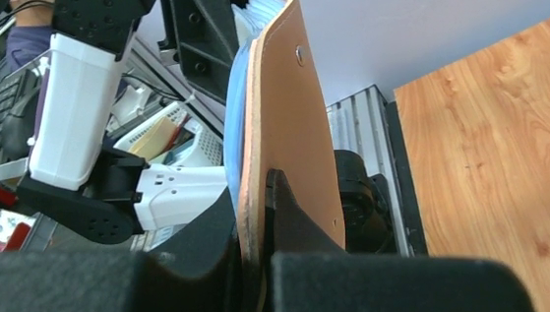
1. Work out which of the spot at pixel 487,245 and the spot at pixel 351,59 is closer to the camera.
the spot at pixel 487,245
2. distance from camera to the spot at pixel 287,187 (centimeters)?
12.2 centimeters
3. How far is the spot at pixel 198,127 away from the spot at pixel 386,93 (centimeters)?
36.4 centimeters
